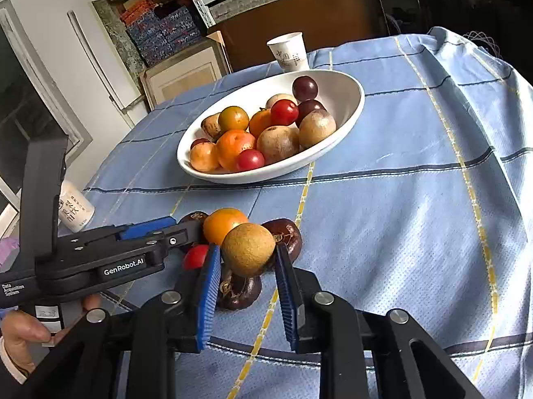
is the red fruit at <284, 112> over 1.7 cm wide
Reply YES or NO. YES
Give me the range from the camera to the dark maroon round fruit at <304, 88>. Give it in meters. 0.334 m
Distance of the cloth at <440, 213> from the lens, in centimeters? 15.5 cm
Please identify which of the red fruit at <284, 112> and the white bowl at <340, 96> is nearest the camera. the red fruit
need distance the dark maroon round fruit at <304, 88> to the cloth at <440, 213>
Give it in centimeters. 25.1 cm
